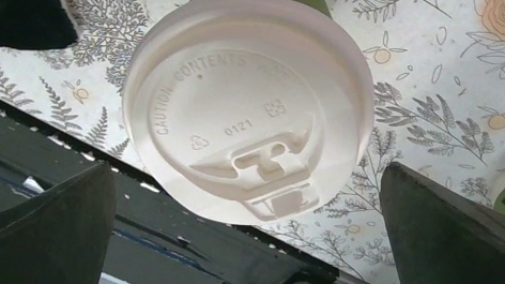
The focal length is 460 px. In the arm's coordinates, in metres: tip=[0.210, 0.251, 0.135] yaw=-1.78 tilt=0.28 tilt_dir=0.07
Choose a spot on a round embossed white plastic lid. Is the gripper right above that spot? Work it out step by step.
Round embossed white plastic lid: at (249, 88)
Spot straight below the gripper: (250, 146)
Offset right in the picture: about 0.000 m
Offset up in the picture: about 0.023 m
Picture right, in the arm's axes = (cos(yaw), sin(yaw)) = (cos(-1.78), sin(-1.78)) = (-0.208, -0.978)
Picture up, in the arm's axes = (-sin(yaw), cos(yaw)) = (0.978, -0.208)
Move = offset right * picture right + offset up * picture up = 0.000 * (-0.208, -0.978) + 0.023 * (0.978, -0.208) = (0.022, -0.005) m
Target = tip + move = (0.210, 0.251) + (0.022, -0.005) = (0.232, 0.246) m
Distance to move = sqrt(0.022^2 + (-0.005)^2) = 0.023 m
Lined up (within 0.02 m)? 0.023 >= 0.02, so no
